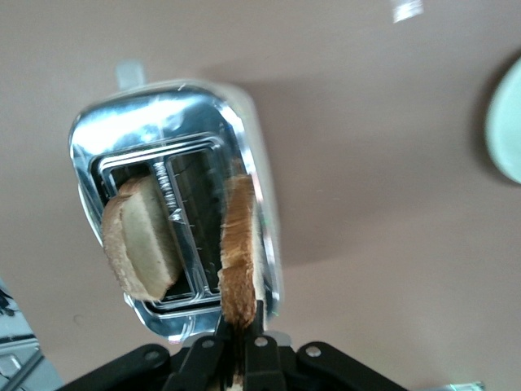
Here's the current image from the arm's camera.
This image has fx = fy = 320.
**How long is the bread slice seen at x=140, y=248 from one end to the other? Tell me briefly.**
Roughly 4.0 inches.

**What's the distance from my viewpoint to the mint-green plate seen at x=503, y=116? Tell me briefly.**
About 15.9 inches from the camera.

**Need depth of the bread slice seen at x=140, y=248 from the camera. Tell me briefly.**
10.2 inches, roughly.

